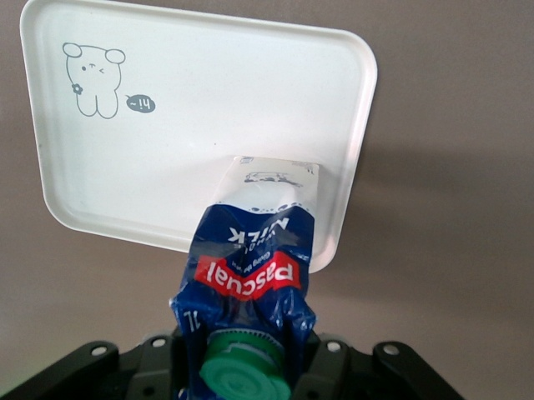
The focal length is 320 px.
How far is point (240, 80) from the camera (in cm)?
27.9
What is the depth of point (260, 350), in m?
0.12
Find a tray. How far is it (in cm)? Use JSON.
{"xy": [148, 96], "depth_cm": 29.5}
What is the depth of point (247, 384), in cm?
11.5
